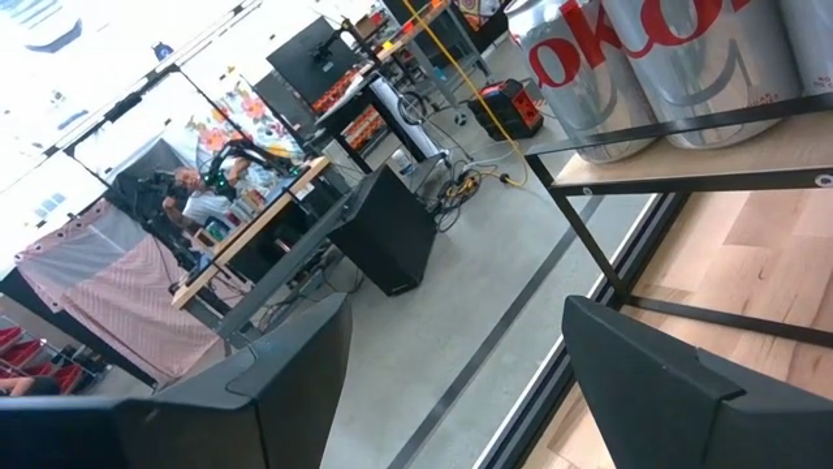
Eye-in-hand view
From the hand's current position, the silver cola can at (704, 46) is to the right.
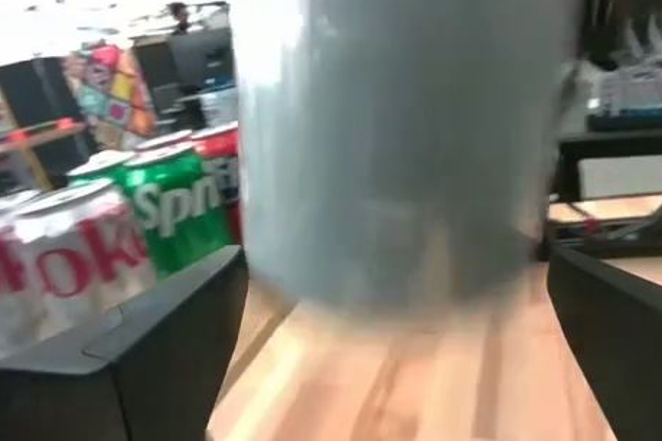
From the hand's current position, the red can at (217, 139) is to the left.
